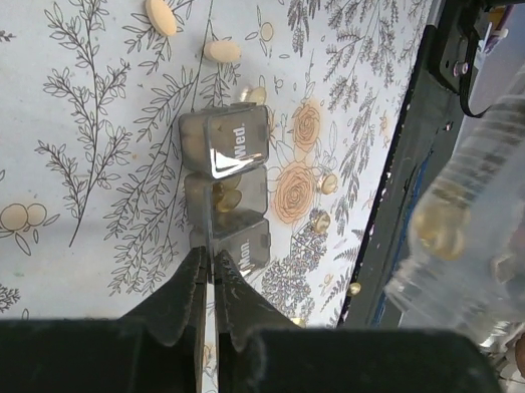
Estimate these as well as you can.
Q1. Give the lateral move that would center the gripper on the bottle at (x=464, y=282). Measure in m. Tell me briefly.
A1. Around 0.077 metres right.

